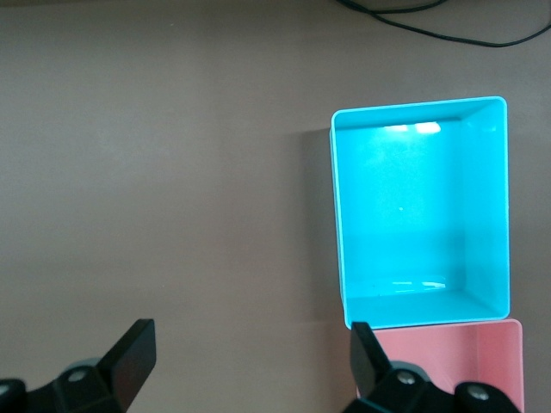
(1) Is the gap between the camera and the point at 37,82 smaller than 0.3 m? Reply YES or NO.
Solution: NO
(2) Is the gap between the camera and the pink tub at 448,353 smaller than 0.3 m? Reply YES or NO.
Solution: NO
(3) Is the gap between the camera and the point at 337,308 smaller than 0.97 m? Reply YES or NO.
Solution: YES
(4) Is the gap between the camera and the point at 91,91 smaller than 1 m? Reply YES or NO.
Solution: YES
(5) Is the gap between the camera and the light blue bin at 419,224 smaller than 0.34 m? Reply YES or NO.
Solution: NO
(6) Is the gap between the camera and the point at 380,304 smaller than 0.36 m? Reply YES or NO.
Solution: NO
